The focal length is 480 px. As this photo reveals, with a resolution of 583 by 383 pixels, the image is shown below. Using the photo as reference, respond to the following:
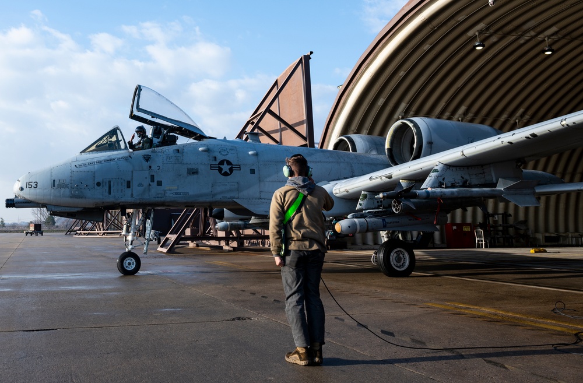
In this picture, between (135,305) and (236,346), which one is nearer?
(236,346)

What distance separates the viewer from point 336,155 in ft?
45.0

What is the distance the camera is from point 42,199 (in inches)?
420

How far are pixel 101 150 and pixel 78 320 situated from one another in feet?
21.6

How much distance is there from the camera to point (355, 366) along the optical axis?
376cm

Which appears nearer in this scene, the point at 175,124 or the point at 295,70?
the point at 175,124

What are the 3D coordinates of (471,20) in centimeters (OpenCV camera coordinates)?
(668, -632, 1795)

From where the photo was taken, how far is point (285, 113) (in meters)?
26.9

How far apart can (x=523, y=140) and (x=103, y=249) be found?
2177cm

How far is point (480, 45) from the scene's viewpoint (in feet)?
55.9

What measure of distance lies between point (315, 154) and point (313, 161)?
0.81 ft

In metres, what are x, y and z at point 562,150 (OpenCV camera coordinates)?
(5.01, -0.75, 8.95)

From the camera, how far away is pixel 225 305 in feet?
21.8

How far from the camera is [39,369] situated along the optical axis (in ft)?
12.0

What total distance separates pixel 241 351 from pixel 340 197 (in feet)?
25.5

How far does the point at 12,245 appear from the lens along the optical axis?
33.2 meters

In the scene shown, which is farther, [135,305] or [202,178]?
[202,178]

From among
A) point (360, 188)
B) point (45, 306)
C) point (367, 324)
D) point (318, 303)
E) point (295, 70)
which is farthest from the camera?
point (295, 70)

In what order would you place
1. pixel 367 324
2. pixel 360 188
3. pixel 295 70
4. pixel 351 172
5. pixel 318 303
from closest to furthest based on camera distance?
pixel 318 303
pixel 367 324
pixel 360 188
pixel 351 172
pixel 295 70

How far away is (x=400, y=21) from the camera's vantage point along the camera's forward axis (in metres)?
19.2

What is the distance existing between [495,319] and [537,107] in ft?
68.2

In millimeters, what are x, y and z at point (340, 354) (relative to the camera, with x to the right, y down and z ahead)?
(423, 1398, 4168)

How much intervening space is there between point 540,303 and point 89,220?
9763mm
